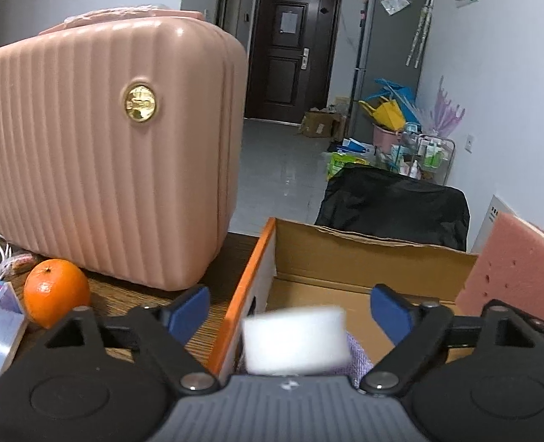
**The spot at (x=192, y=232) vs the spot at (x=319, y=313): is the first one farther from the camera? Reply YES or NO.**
YES

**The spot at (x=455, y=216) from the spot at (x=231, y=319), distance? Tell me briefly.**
0.968 meters

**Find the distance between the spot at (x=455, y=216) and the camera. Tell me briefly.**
Its depth is about 0.914 meters.

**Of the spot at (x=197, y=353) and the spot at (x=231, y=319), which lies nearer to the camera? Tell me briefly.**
That's the spot at (x=231, y=319).

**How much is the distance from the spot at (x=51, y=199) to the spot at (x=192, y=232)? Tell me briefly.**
Around 0.144 meters, point to point.

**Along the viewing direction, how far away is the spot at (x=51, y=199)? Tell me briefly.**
I'd estimate 0.238 meters.

